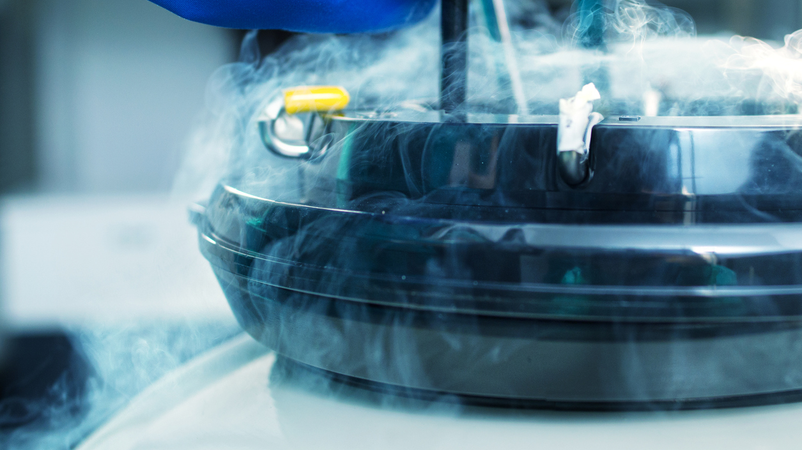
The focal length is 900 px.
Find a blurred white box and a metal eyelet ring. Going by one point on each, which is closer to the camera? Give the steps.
Blurred white box: pixel (99, 263), depth ≈ 86.0 cm
Metal eyelet ring: pixel (300, 105), depth ≈ 24.2 cm
Comparison: 24.2 < 86.0
Closer: metal eyelet ring
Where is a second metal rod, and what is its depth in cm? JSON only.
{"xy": [453, 20], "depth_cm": 26.4}
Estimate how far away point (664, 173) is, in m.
0.21
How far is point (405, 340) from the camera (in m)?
0.23
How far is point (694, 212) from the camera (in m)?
0.21
